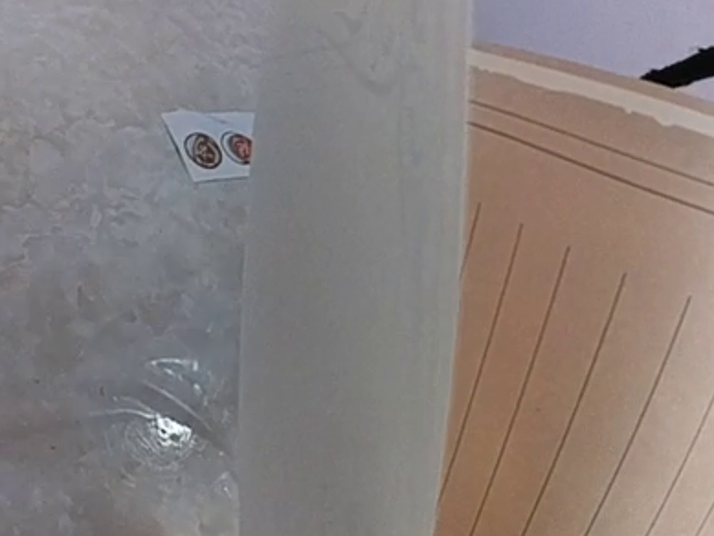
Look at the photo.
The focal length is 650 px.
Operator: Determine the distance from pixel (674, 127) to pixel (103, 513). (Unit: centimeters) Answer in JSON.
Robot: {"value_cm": 31.1}
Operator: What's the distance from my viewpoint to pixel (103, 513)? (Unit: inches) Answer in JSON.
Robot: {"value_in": 11.8}
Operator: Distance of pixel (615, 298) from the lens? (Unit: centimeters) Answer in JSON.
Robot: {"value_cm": 10.1}
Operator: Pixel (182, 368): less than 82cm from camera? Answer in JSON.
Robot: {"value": true}
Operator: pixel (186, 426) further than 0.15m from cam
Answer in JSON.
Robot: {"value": true}
